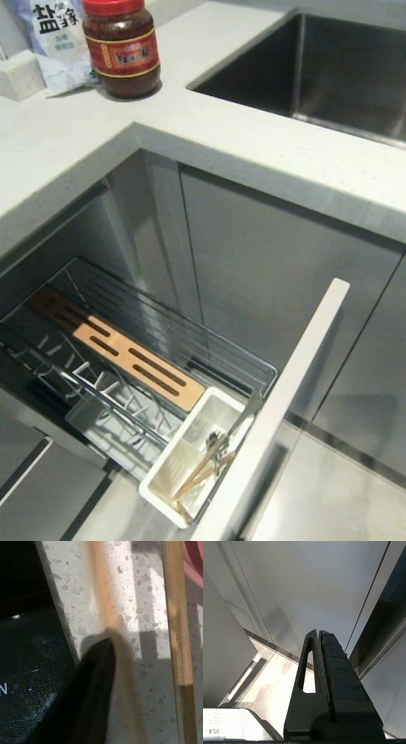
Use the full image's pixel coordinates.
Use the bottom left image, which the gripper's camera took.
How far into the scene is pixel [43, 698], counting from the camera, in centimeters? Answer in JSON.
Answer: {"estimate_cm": 14.6}
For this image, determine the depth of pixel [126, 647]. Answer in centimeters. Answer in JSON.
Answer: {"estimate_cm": 14.8}
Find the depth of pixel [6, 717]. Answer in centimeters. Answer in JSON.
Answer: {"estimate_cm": 14.6}
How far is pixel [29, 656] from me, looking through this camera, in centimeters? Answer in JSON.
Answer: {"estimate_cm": 14.5}
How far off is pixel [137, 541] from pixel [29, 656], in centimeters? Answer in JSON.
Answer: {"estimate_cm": 6.7}
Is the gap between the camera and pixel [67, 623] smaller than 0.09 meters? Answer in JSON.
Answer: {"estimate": false}
